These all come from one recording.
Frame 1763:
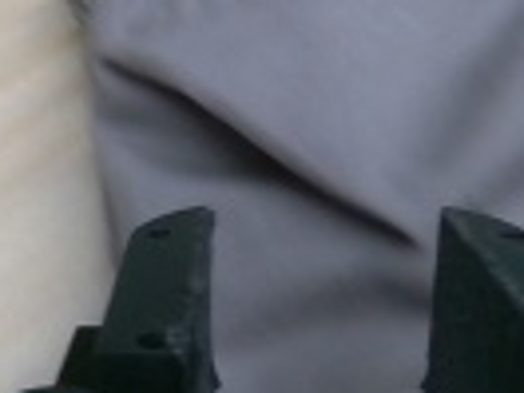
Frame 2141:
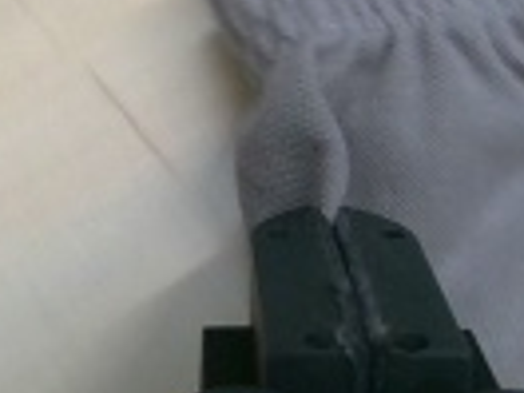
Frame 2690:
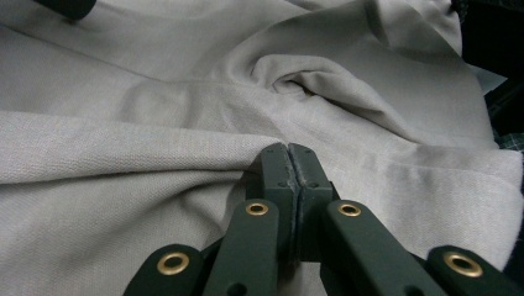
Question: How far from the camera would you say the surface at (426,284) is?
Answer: 4.8 cm

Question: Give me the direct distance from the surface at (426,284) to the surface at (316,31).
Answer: 18.8 cm

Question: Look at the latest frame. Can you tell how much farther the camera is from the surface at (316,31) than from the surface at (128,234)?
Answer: 10.1 cm

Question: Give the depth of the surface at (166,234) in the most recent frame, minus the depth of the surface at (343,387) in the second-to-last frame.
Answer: 2.7 cm

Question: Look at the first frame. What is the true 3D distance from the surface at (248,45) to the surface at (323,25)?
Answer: 2.1 cm

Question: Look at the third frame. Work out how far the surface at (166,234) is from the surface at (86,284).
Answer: 2.9 cm

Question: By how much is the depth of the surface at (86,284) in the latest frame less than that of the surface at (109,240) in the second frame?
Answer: 3.2 cm

